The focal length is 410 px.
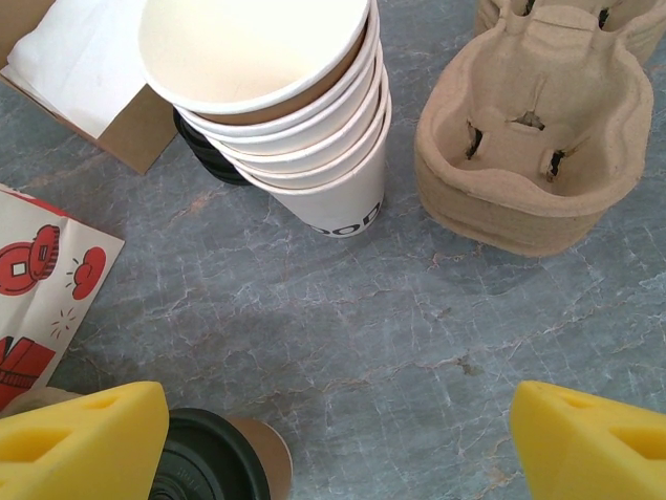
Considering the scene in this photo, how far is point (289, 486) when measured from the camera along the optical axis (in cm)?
25.6

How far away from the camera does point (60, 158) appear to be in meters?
0.377

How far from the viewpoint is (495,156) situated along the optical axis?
238mm

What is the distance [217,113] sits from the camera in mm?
134

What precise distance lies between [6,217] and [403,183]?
250 mm

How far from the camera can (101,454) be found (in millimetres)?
70

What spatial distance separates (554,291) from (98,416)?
0.877ft

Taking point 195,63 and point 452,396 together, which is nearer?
point 195,63

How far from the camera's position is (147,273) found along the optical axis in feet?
1.068

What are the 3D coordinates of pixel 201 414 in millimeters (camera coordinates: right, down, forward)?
(-63, 79, 197)

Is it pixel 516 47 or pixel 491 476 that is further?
pixel 491 476

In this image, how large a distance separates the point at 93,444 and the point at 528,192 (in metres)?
0.183

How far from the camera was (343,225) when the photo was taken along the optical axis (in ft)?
0.883

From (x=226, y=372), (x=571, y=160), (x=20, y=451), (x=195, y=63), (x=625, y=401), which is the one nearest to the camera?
(x=20, y=451)

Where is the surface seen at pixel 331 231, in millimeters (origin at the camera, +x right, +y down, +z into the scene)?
(-1, -13, 279)

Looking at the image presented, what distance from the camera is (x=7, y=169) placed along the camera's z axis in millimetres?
385

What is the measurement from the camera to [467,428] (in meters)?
0.252

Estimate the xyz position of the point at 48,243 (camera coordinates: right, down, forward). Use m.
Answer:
(-0.181, -0.004, 0.260)

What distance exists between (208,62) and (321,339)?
0.185 metres

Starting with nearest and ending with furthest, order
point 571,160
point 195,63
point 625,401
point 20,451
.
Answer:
point 20,451, point 195,63, point 571,160, point 625,401

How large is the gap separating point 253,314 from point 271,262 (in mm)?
41

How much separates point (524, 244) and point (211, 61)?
182mm

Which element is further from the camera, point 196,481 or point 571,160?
point 571,160
